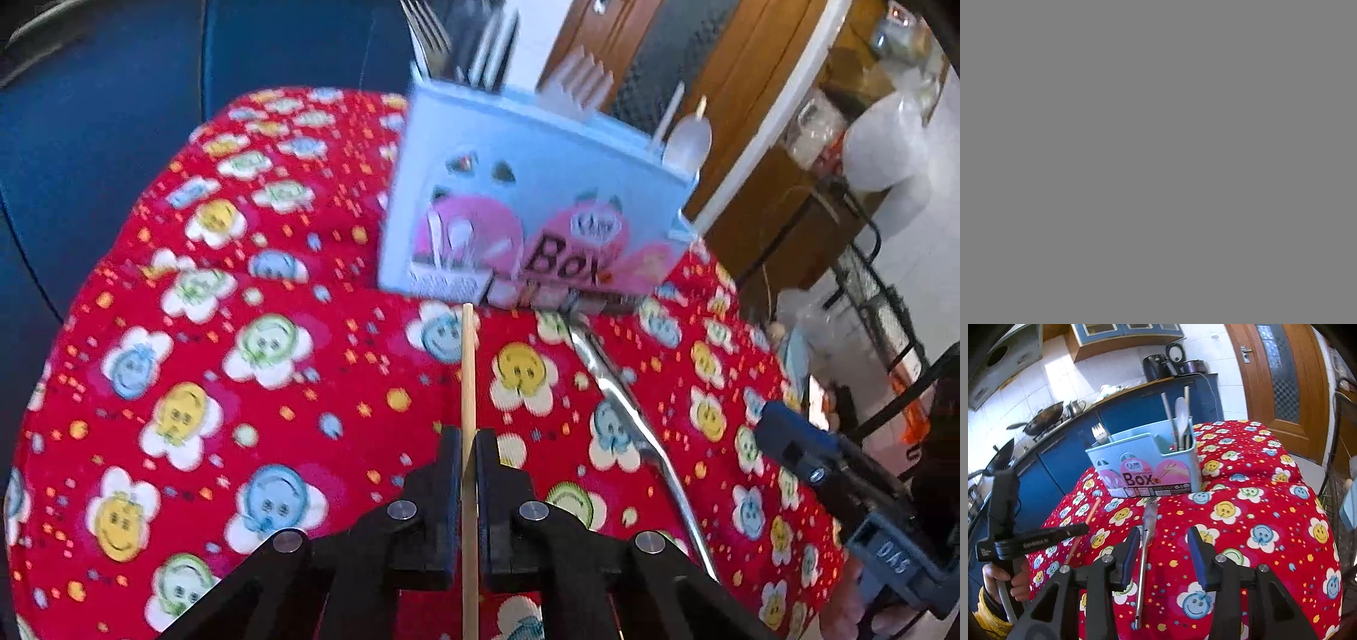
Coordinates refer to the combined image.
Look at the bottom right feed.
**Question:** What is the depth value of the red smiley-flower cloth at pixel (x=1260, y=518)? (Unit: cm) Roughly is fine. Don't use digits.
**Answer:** fifteen centimetres

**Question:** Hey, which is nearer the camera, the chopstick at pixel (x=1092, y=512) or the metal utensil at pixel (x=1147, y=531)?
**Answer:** the metal utensil

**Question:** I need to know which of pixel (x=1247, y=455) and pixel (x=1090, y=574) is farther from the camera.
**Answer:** pixel (x=1247, y=455)

